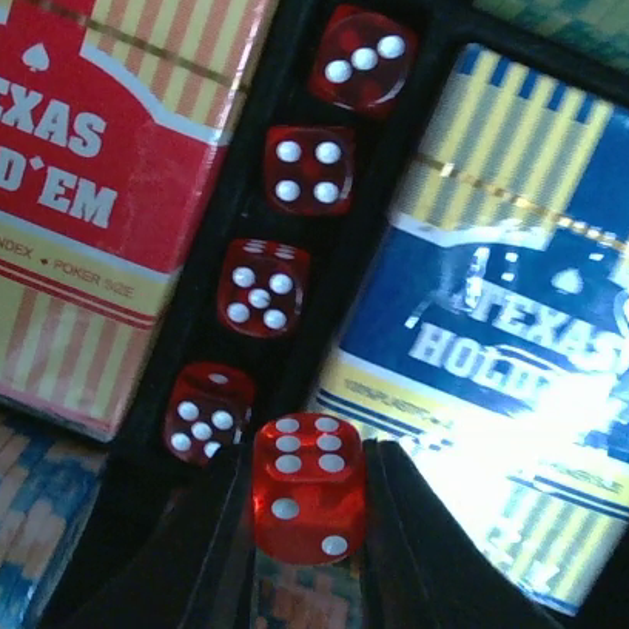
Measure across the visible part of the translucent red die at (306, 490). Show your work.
Physical span ≈ 2.2 cm
Opposite edges: (304, 565), (309, 414)
Apparent span = sqrt((309 - 304)^2 + (565 - 414)^2) = 151 px
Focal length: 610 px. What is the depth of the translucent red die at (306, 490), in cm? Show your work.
Distance = focal length * physical span / apparent span = 610 * 2.2 / 151 = 8.9 cm
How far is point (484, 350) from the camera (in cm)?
10.6
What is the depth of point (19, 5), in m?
0.097
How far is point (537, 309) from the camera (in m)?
0.104
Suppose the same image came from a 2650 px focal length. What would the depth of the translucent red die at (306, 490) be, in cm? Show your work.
Distance = focal length * physical span / apparent span = 2650 * 2.2 / 151 = 38.6 cm
